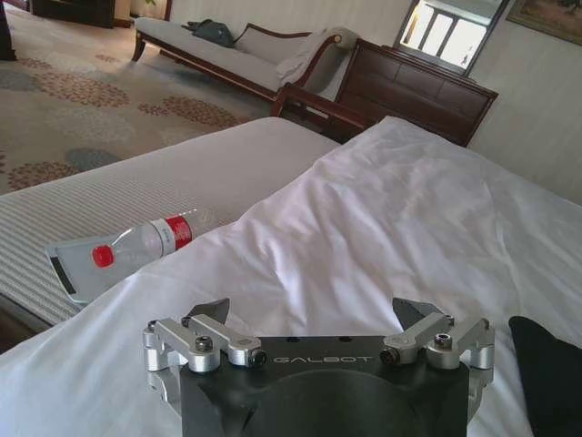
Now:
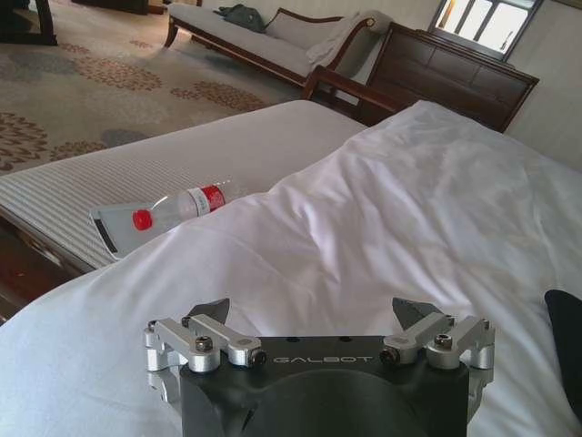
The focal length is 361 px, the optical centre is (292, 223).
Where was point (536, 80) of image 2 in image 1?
[496, 94]
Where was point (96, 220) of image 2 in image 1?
[53, 258]
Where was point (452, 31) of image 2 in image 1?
[416, 47]
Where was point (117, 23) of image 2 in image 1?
[82, 37]
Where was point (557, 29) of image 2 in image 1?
[512, 47]
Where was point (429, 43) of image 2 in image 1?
[395, 58]
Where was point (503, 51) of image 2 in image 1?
[464, 66]
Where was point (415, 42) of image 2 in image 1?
[381, 57]
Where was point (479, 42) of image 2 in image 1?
[442, 57]
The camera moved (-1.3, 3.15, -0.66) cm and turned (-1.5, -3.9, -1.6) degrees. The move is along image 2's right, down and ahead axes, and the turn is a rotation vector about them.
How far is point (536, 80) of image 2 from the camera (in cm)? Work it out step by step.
Match in image 1: (496, 94)
Lens distortion: small
With the camera's turn undone = (496, 94) rotated by (1.5, 3.9, 1.6) degrees = (536, 84)
Disparity in y = 84 - 80 = 4 px, too small to triangulate
Estimated depth ≈ 251.9 cm
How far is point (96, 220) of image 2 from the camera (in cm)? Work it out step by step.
Match in image 1: (53, 258)
Lens distortion: small
With the camera's turn undone = (53, 258) rotated by (1.5, 3.9, 1.6) degrees = (87, 241)
Disparity in y = 241 - 220 = 21 px
Pixels from centre = 241 - 223 = 18 px
Depth = (focal length * move down - pixels from centre * move ahead) / disparity = (361 * 3.15 - 18 * (-0.66)) / 21 = (1137.15 - (-11.88)) / 21 = 1149.03 / 21 = 54.7 cm
